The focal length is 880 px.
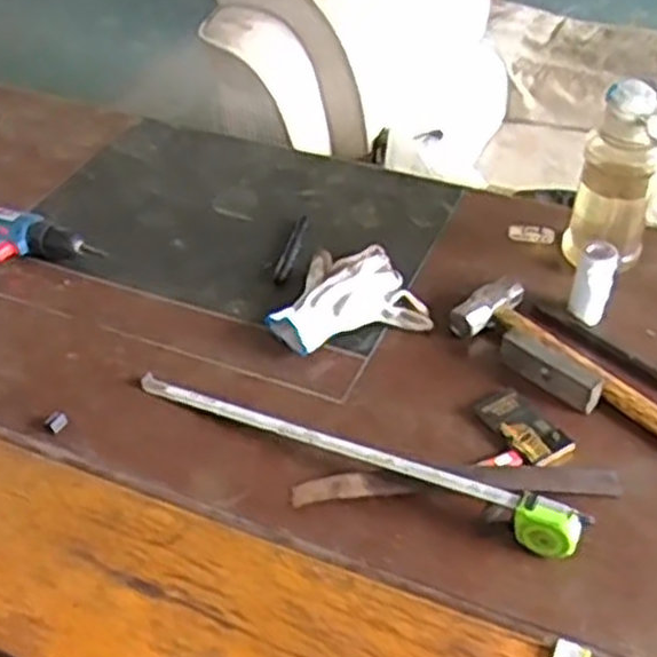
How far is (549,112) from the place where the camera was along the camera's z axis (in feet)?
7.132

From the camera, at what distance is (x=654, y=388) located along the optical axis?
0.979 m

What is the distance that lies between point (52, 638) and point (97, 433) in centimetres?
23.5

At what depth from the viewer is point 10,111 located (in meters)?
1.561

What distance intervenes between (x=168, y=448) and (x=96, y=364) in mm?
159

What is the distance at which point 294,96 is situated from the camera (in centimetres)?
159.2

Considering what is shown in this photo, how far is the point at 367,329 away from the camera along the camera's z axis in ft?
3.518

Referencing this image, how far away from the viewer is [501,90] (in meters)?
2.175

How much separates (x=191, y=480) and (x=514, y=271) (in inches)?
20.85

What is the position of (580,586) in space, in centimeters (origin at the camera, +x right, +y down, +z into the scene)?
(23.2, 23.7, 81.2)

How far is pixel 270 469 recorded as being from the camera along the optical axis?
91.5 cm

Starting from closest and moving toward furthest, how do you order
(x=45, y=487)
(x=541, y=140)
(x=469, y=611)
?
1. (x=469, y=611)
2. (x=45, y=487)
3. (x=541, y=140)

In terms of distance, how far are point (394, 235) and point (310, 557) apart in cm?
55.2

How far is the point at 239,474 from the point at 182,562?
0.115 meters

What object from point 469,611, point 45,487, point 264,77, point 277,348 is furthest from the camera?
point 264,77

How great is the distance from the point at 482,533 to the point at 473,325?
0.953ft

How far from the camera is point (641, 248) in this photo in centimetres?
113.9

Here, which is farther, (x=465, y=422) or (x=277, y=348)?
(x=277, y=348)

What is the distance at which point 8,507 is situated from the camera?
2.922 ft

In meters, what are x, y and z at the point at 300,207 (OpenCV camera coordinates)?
(-0.041, -0.175, 1.281)

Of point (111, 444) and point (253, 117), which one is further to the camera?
point (253, 117)

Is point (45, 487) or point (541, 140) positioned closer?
point (45, 487)

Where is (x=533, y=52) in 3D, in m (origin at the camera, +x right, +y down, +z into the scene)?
(0.516, -0.694, 2.237)
